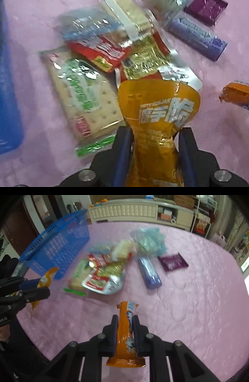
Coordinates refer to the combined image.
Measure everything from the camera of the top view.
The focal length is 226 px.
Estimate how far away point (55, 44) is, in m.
0.235
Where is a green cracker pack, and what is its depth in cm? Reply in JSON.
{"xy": [80, 92], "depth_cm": 19.7}
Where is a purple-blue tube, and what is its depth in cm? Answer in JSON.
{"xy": [197, 37], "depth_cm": 26.6}
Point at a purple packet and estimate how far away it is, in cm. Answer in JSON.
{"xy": [207, 7], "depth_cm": 31.8}
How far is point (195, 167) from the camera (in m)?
0.080
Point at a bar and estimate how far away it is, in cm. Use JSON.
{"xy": [241, 94], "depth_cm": 20.3}
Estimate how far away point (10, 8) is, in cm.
25.4
